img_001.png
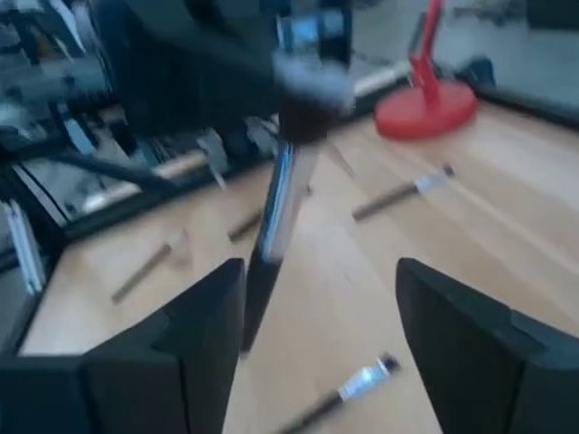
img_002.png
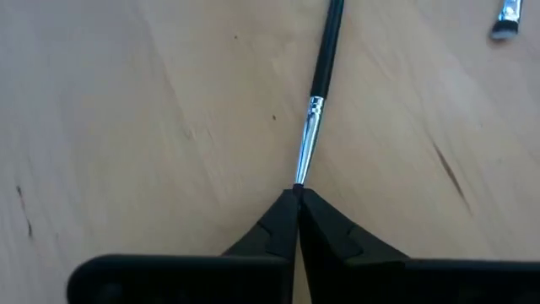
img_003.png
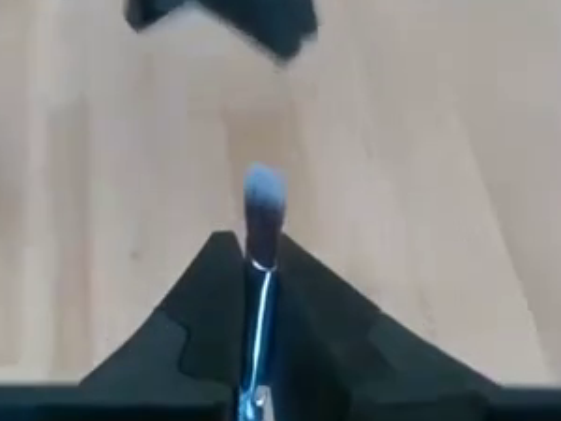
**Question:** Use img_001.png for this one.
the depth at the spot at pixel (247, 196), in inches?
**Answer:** 25.9 inches

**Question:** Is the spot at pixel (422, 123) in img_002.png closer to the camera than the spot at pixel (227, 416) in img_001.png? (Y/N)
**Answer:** Y

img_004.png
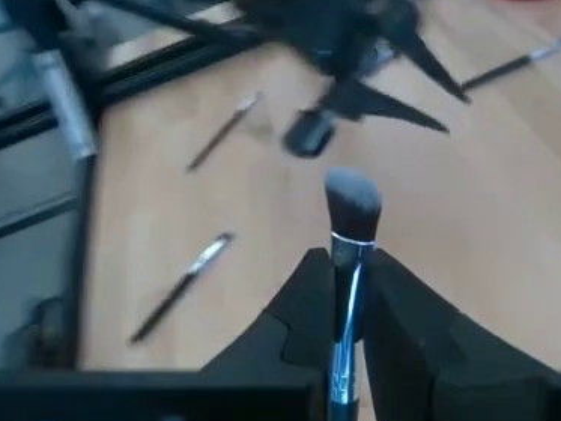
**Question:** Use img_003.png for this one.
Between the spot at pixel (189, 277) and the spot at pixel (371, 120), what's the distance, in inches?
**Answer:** 12.7 inches

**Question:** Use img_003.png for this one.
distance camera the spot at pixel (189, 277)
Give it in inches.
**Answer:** 3.4 inches

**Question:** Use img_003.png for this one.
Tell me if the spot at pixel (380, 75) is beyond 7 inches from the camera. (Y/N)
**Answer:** Y

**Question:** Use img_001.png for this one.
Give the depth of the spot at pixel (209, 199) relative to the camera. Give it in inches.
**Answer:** 27.4 inches

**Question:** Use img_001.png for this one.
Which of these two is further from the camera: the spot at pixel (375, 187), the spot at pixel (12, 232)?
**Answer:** the spot at pixel (12, 232)

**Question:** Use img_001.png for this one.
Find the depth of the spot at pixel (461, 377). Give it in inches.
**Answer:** 2.6 inches

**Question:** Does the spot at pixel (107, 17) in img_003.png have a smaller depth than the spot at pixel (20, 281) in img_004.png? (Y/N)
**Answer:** Y

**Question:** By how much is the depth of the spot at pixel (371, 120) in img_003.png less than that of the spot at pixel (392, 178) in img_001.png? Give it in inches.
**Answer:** 6.7 inches

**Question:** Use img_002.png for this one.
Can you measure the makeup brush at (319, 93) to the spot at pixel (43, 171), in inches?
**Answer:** 4.2 inches

